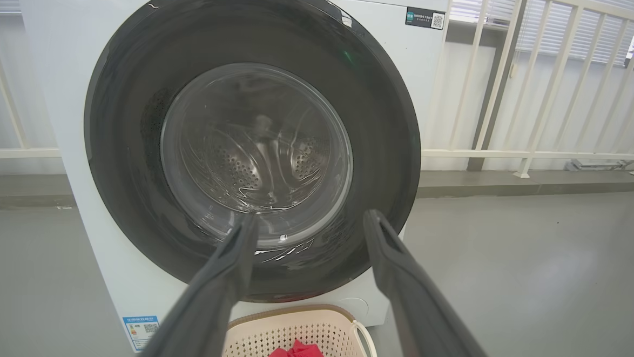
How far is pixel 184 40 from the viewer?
32.4cm

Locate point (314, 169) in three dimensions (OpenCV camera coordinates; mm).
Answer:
(-4, -15, 485)

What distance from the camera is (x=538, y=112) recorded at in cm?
143.0

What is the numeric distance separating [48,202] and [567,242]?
2234 millimetres

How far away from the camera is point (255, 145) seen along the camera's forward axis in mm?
468

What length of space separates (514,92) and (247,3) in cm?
166.5

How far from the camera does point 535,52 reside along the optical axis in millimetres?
1295

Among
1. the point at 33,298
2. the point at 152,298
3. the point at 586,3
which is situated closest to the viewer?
the point at 152,298

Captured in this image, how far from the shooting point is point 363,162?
15.79 inches

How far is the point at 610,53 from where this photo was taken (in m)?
1.314

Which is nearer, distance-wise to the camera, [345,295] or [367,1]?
[367,1]

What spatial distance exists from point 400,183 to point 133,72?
39.6 centimetres

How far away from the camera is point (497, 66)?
1.379m

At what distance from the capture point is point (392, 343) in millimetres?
605

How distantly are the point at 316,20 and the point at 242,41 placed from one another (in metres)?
0.101

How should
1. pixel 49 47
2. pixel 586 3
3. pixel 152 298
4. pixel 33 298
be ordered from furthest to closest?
pixel 586 3 > pixel 33 298 > pixel 152 298 > pixel 49 47

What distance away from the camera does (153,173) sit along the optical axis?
408 millimetres

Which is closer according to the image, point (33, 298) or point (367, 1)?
point (367, 1)

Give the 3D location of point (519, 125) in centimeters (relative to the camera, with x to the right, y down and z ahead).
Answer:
(119.6, -31.4, 148.9)

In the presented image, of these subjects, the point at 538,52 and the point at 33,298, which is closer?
the point at 33,298

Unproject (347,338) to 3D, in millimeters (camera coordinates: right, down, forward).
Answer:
(63, 327, 535)

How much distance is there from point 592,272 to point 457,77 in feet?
3.412

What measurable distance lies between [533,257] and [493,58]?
3.473 feet
